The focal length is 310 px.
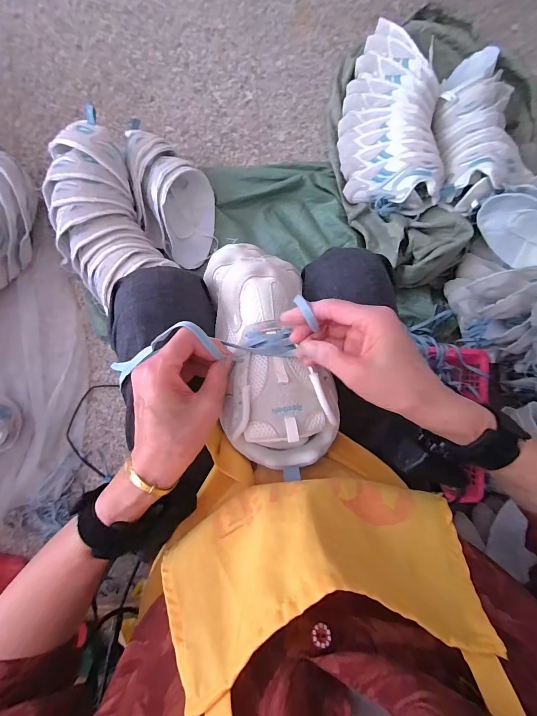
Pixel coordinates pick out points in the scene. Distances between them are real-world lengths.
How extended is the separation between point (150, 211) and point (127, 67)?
429 mm

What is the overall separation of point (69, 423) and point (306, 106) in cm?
102.6

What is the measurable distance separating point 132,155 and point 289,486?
75.6cm

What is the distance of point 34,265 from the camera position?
76.5 centimetres

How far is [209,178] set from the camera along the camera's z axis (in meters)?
0.777

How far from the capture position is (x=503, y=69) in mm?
757

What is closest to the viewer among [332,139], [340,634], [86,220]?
[340,634]

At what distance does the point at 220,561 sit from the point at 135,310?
0.235 metres

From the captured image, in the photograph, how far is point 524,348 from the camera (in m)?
0.666

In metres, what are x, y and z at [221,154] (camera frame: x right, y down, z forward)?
(-0.126, -0.540, 0.829)

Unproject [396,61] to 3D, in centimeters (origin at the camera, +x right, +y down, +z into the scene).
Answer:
(29.4, -68.2, 71.6)

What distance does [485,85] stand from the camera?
706 mm

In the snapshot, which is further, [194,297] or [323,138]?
[323,138]

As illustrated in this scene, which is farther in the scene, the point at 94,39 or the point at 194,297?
the point at 94,39

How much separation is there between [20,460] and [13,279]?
43.3 cm

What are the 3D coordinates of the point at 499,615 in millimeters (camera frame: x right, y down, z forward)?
(152, 169, 205)

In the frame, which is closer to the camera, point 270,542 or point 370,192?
point 270,542

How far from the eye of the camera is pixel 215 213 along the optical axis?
2.638 ft

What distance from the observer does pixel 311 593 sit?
0.177 metres

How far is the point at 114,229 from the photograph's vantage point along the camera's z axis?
666mm

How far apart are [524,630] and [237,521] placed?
0.203 m

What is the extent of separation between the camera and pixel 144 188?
0.699 m

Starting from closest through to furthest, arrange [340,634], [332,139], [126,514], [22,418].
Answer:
[340,634]
[126,514]
[22,418]
[332,139]
